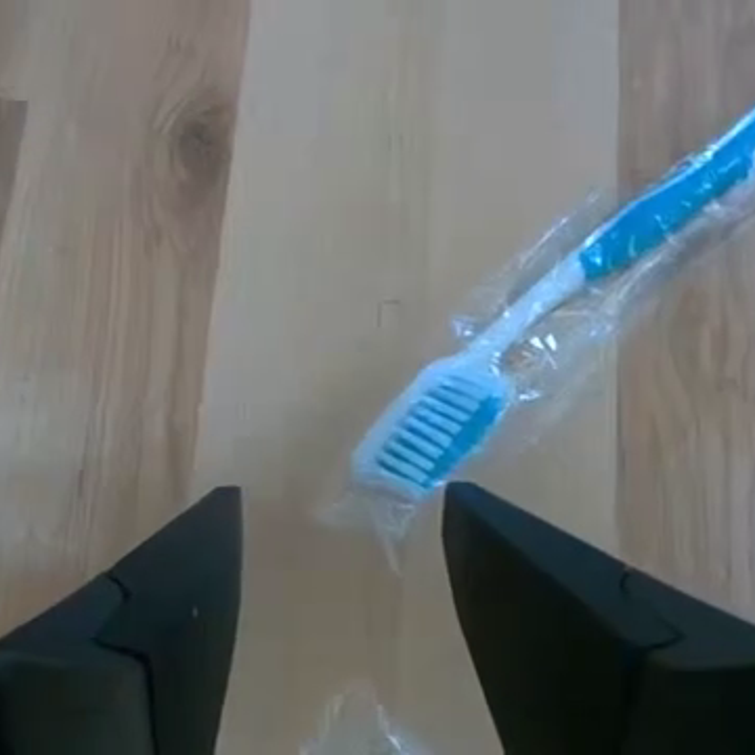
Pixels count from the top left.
**Is the blue handle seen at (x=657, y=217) neither left of the centre nor in the exact middle of the photo?**
Yes.

**Which side edge, left or right, could the blue handle reach with the shorter sideways trip?**
Right.

